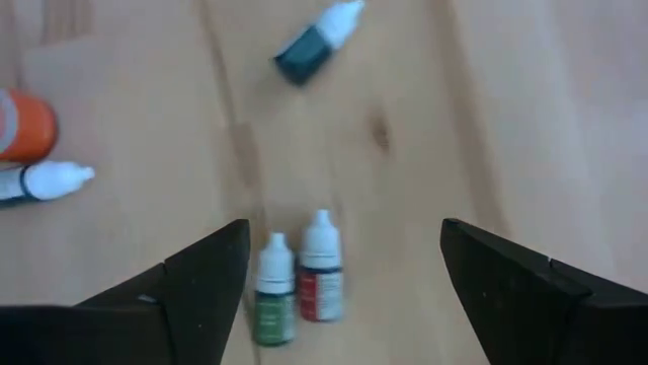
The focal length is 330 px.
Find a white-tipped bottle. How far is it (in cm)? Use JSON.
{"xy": [46, 180], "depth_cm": 15.3}
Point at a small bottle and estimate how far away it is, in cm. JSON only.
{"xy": [307, 52], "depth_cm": 14.7}
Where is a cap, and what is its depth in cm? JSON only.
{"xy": [275, 275], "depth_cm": 15.0}
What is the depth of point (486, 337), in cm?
8.7
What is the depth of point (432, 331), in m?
0.156
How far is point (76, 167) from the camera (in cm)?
15.9
